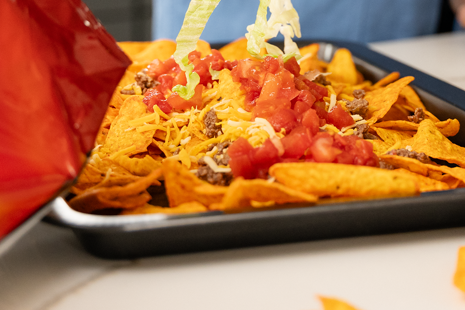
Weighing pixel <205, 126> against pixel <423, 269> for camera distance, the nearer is pixel <423, 269>.
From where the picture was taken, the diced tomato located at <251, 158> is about 51.3 cm away.
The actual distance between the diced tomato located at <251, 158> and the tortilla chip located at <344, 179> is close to 4.7 cm.
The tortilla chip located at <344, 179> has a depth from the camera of 48.8 cm.
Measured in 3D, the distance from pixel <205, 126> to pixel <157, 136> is 2.5 cm.
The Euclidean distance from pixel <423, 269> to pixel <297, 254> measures 5.6 cm.
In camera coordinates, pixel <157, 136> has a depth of 56.4 cm.
